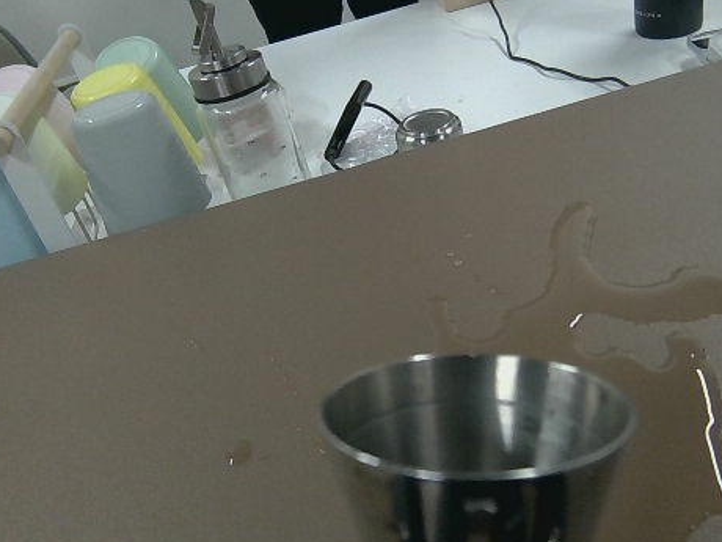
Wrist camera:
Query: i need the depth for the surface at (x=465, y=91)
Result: About 77.7 cm.
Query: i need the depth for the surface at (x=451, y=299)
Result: About 32.7 cm.
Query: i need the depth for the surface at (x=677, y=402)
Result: About 24.8 cm.
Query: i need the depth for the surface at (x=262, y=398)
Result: About 30.6 cm.
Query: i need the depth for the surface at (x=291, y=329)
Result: About 33.9 cm.
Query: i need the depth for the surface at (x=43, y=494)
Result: About 29.4 cm.
